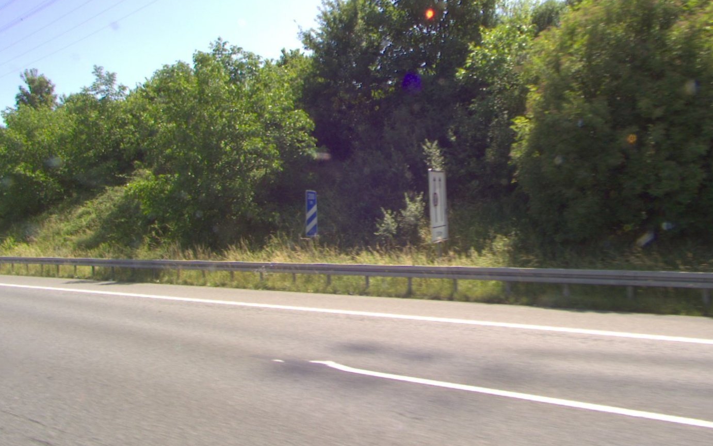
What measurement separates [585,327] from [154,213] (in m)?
18.2

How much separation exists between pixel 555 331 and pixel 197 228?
65.2ft

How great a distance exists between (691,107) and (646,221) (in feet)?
12.5

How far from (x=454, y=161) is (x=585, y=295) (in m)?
9.18

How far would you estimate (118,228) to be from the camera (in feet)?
90.1

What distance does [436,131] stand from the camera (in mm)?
21011

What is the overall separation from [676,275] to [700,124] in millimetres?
4711

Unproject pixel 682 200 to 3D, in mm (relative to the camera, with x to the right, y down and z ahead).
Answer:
(8527, -562, 13062)

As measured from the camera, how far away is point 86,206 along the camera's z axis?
30.7 metres

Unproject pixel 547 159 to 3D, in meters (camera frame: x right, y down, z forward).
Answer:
(5.52, -1.76, 14.57)

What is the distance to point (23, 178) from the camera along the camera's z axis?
34291 millimetres

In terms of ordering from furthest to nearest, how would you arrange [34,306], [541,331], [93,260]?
[93,260] > [34,306] > [541,331]

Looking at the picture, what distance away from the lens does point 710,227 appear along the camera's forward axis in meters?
13.5

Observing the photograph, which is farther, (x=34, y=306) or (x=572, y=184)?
(x=572, y=184)

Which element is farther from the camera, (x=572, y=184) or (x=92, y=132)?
(x=92, y=132)

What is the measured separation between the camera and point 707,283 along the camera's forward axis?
9970 millimetres

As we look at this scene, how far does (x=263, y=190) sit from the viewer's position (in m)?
23.0

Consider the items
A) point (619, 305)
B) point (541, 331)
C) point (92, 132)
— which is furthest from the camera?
point (92, 132)

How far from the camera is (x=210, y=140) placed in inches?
918

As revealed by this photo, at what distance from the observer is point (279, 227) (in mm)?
22069

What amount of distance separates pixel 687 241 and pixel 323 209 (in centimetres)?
1320

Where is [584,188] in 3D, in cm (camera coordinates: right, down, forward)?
(700, -102, 1543)

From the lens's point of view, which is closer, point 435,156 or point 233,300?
point 233,300
